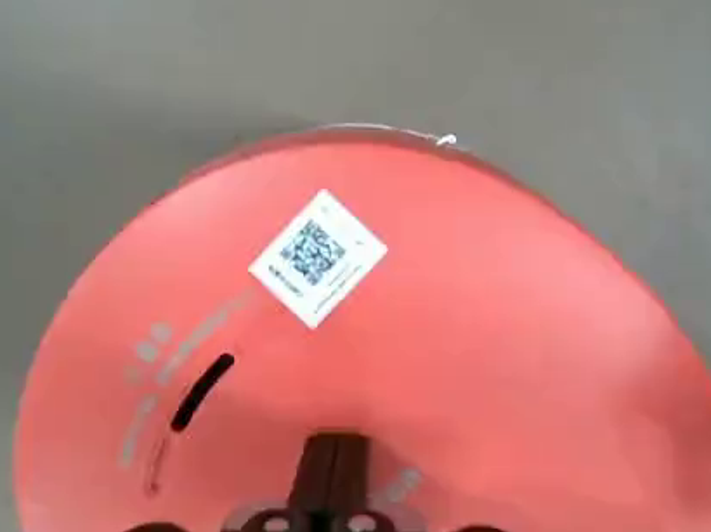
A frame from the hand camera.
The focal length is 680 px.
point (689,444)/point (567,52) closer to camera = point (689,444)
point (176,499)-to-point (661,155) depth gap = 15.9 centimeters
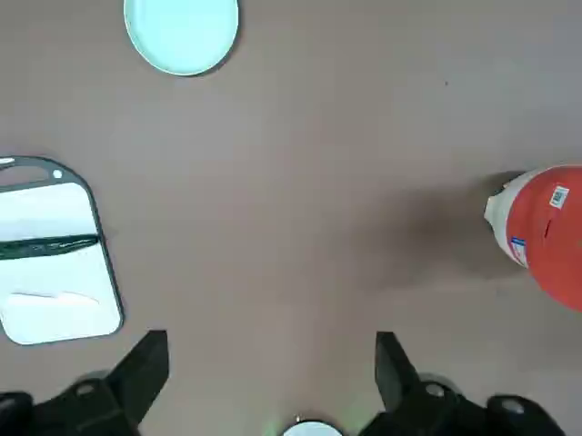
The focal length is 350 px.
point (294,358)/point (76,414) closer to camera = point (76,414)
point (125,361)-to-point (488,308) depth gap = 56.4 centimeters
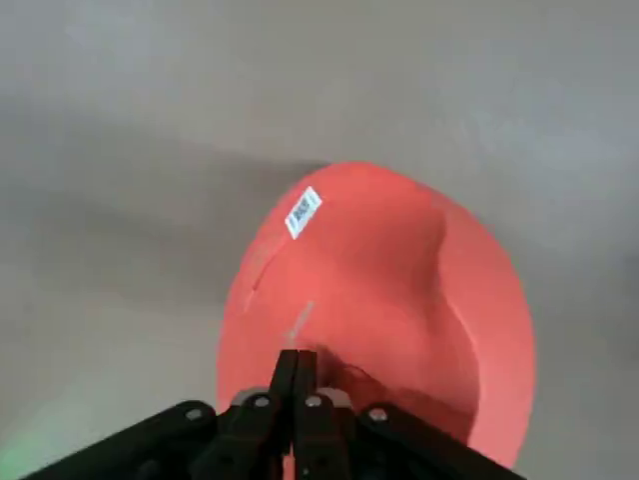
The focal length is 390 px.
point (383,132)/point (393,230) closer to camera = point (393,230)
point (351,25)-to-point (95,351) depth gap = 8.4 centimeters
